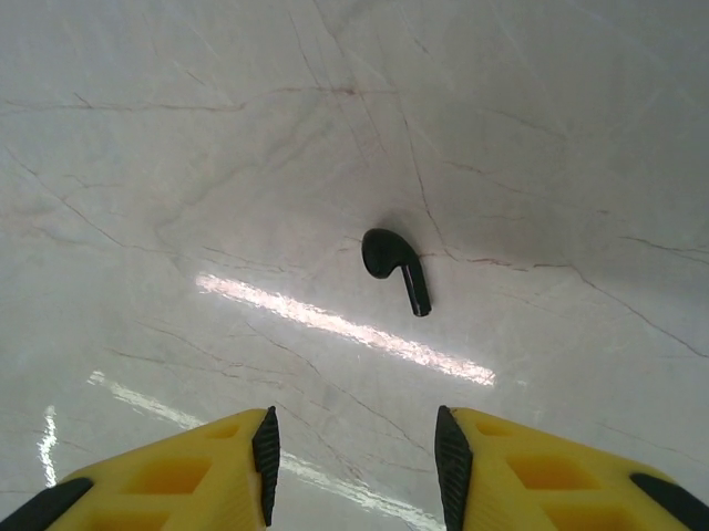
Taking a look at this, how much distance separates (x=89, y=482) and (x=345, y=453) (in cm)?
11.9

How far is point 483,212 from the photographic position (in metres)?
0.129

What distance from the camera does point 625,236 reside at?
0.397ft

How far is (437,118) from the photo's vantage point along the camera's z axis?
125 mm

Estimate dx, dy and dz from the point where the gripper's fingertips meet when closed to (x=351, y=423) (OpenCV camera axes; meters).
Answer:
(-0.001, 0.024, 0.070)

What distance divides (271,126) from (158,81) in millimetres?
43

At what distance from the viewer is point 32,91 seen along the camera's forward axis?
0.518ft

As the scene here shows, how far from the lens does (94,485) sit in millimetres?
62

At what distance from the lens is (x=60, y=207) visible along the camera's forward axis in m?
0.170

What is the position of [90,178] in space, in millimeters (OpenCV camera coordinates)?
(-97, -33, 162)

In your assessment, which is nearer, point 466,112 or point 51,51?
point 466,112

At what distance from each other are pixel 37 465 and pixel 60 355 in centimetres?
7.4

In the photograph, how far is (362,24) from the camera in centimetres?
12.3

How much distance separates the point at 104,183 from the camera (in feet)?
0.529

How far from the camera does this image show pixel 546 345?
13.6 centimetres

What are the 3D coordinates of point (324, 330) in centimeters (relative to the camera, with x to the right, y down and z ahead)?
(-0.9, 2.2, 15.5)

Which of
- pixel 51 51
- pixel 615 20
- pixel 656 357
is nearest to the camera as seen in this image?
pixel 615 20

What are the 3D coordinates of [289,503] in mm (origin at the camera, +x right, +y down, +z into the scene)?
(-25, 101, 183)

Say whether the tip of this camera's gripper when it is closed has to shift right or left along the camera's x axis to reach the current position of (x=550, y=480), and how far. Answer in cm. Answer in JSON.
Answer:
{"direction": "right", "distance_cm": 3.1}

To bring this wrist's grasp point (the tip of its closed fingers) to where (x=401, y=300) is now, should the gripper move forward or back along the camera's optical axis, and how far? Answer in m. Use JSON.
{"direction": "forward", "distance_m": 0.051}

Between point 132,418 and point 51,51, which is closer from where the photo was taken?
point 51,51

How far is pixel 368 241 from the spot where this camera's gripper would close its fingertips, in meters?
0.057

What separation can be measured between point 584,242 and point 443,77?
0.203 ft

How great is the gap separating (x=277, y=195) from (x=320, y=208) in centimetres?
1.6

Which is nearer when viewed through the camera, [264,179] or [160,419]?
[264,179]

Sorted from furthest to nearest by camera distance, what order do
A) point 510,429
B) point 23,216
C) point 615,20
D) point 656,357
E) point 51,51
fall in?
1. point 23,216
2. point 51,51
3. point 656,357
4. point 615,20
5. point 510,429

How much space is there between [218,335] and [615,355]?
0.446 feet
